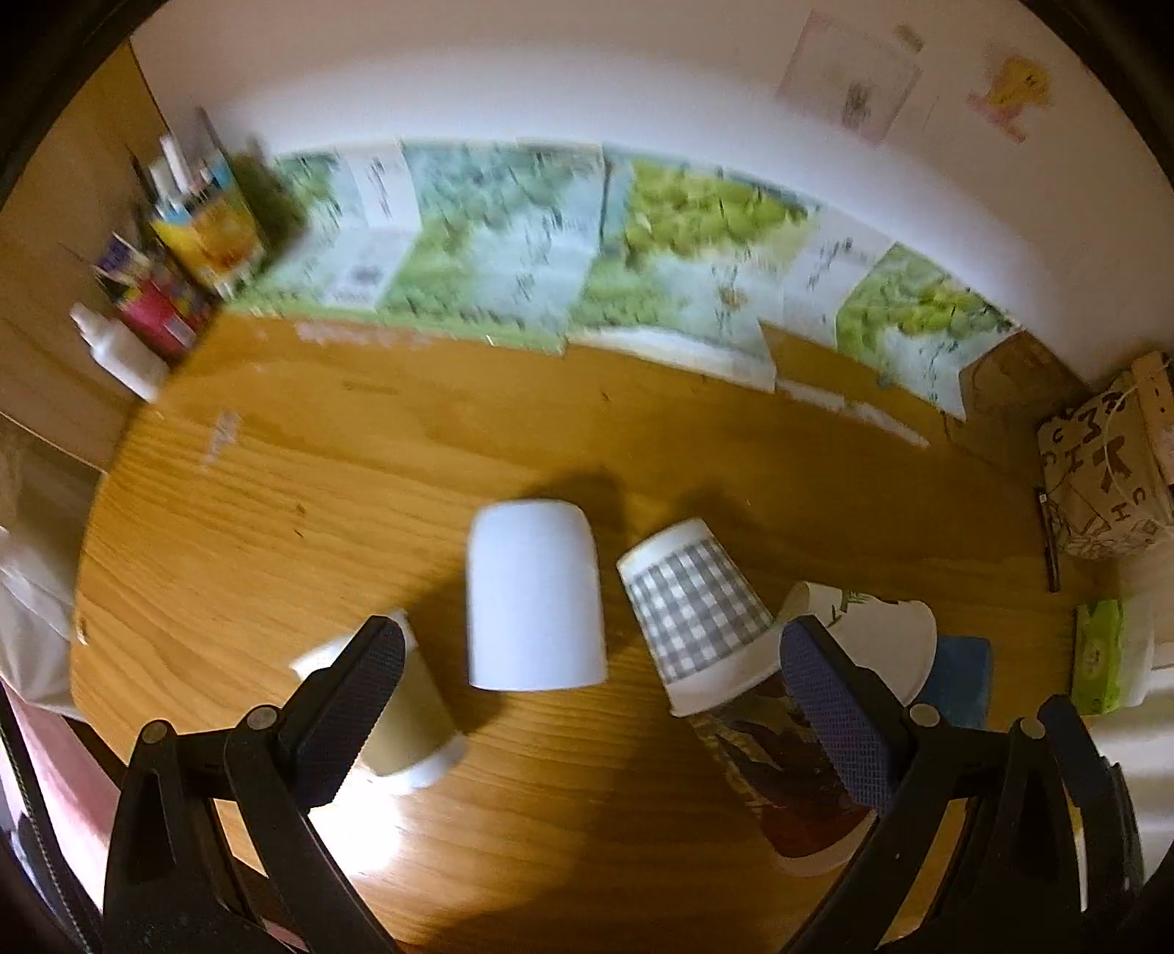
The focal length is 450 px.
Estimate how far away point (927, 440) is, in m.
0.297
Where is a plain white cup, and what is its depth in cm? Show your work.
Position in the image: (536, 610)
Opposite edges: (530, 501), (538, 690)
Apparent size = sqrt((538 - 530)^2 + (690 - 501)^2) = 189 px
Real size ≈ 8.6 cm
Distance = focal length * real size / apparent size = 450 * 8.6 / 189 = 20.5 cm
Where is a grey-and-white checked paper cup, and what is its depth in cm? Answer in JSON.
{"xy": [711, 634], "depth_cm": 18.8}
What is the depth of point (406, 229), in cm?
32.1
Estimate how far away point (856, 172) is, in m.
0.193
